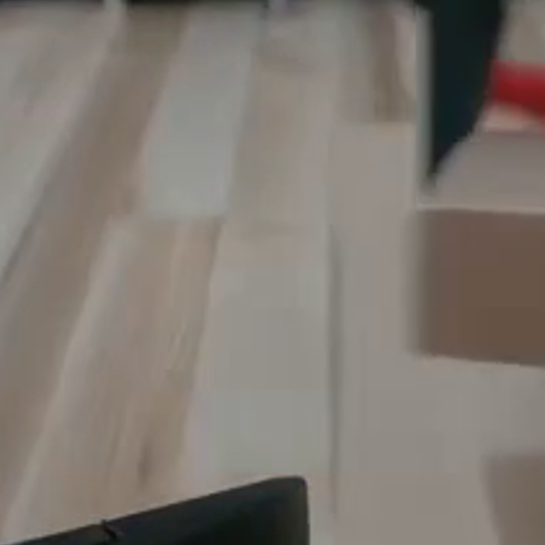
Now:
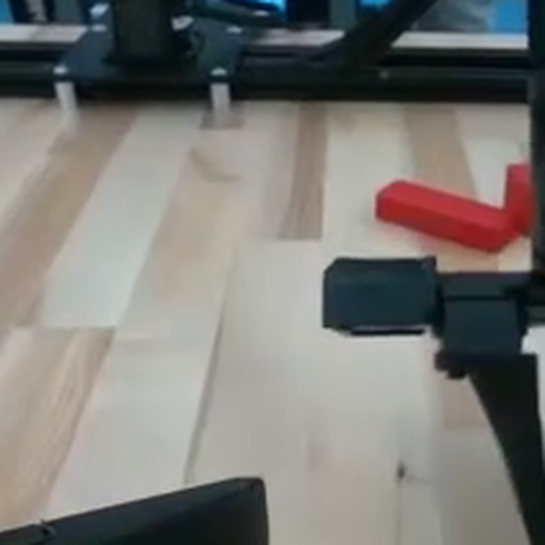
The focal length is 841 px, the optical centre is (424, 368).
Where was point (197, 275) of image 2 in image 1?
[295, 160]
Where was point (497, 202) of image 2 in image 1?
out of view
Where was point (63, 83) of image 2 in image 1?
out of view
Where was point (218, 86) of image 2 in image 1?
out of view
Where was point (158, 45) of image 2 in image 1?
out of view
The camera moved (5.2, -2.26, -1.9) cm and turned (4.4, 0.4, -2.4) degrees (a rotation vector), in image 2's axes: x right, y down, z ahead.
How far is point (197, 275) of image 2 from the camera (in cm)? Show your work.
Same point in image 1: (295, 160)
Lens distortion: small
Corrected for the turn = (295, 160) rotated by (-4.4, -0.4, 2.4) degrees = (298, 222)
Parallax in x = 298 - 197 = 101 px
Pixels from centre = 298 - 424 = -126 px
Depth = (focal length * move right - pixels from centre * move ahead) / parallax = (841 * 5.2 - (-126) * (-1.9)) / 101 = (4373.2 - 239.4) / 101 = 4133.8 / 101 = 40.9 cm
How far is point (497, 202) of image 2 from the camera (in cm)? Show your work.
Same point in image 1: out of view, so can't triangulate
Estimated depth ~ 48.8 cm
